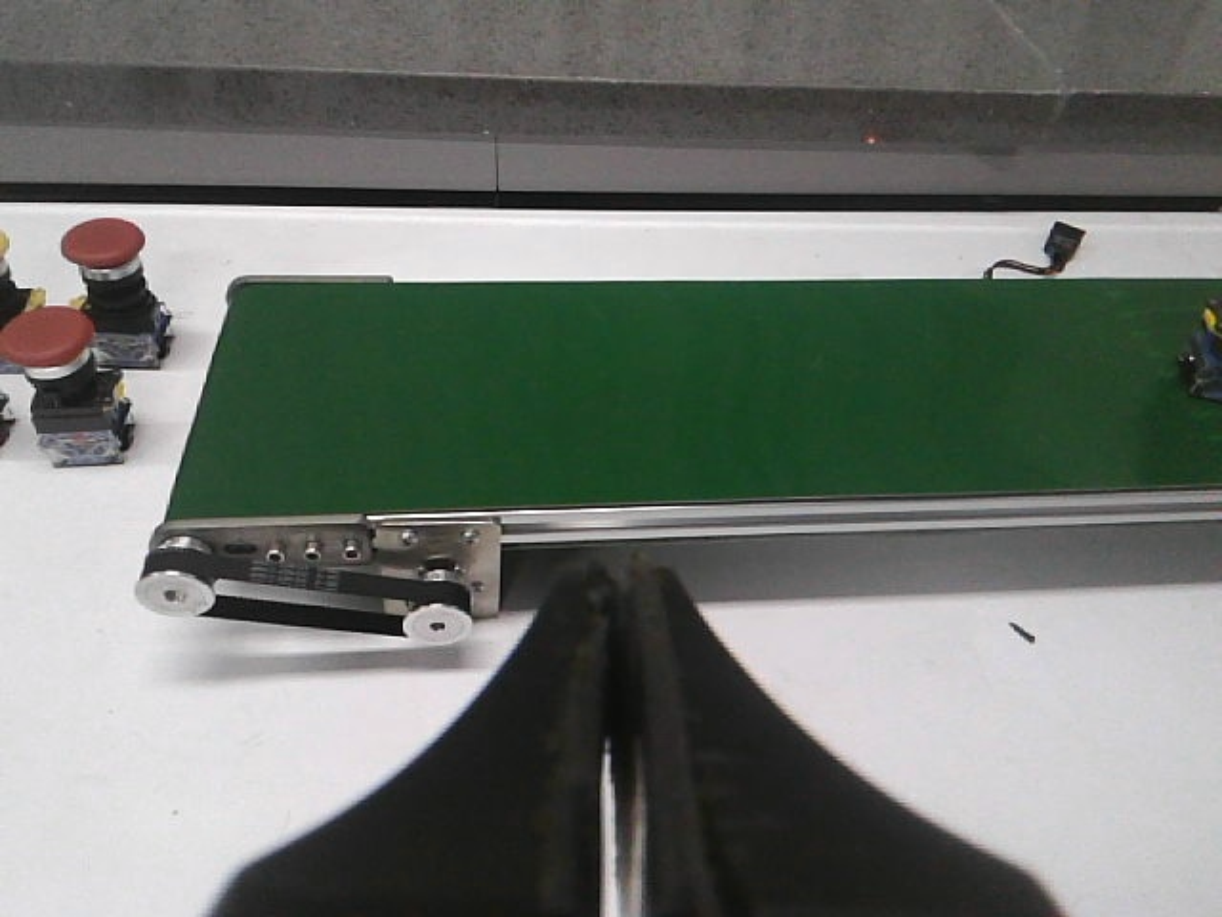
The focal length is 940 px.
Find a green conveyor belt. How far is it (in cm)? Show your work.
Position in the image: (358, 396)
Edge pixels: (201, 401), (1177, 372)
Size in pixels = √((1177 - 201)² + (401 - 372)²) = 976 px
Actual size ≈ 46.5 cm
Depth = focal length × actual size / size in pixels = 940 × 46.5 / 976 = 44.8 cm
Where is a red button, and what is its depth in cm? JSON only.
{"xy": [104, 243], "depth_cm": 47.2}
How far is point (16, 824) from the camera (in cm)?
34.7
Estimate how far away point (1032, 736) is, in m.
0.405
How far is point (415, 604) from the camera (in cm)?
37.6
